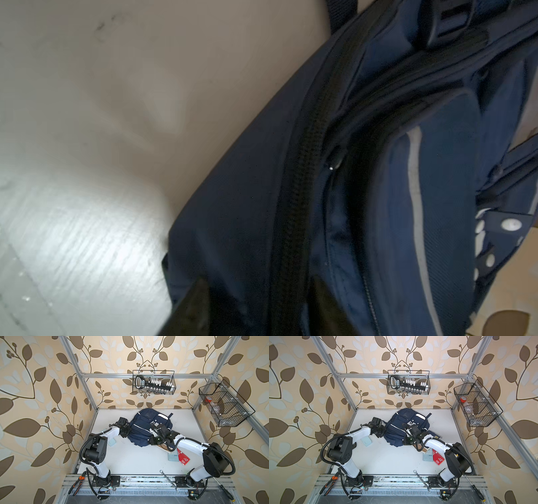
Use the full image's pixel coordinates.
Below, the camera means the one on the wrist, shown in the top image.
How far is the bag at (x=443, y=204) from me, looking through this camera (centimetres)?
17.3 cm
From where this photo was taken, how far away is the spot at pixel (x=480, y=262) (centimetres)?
26.4 cm
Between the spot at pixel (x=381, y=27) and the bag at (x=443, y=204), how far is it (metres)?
0.131 m
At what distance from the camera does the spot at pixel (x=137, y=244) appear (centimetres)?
11.5 cm
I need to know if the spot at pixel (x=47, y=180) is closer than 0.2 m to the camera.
yes
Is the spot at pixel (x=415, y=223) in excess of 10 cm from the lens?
yes
